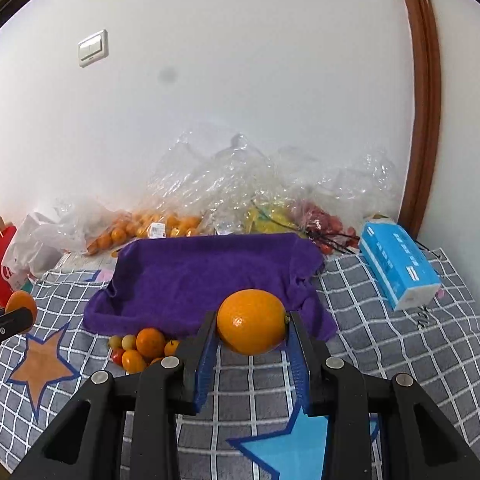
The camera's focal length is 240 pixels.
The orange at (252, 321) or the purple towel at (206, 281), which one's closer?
the orange
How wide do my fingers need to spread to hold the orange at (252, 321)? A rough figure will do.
3 centimetres
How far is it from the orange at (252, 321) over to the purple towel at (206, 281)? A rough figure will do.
31 centimetres
